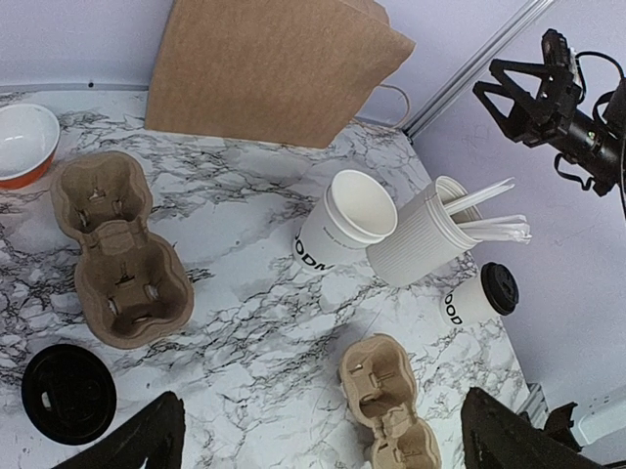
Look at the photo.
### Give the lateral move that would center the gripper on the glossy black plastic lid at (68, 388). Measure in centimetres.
left by 22.6 cm

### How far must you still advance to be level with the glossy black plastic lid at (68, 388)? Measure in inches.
3.1 in

